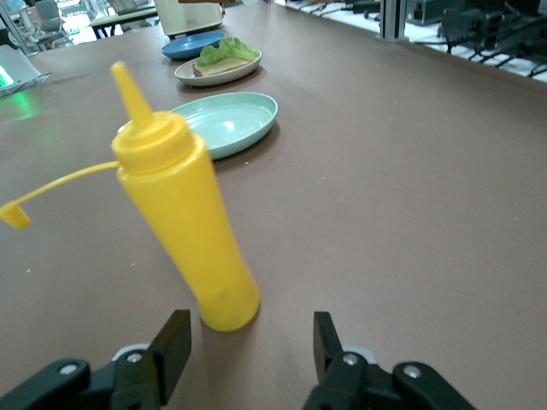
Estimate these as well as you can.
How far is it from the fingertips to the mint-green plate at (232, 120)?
My estimate: 40 centimetres.
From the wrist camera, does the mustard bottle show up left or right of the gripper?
Looks like left.
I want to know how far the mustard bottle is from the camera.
Around 15 centimetres.
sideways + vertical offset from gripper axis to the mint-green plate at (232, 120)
Move 5 centimetres to the left and 15 centimetres up.
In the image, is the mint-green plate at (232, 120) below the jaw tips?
No.
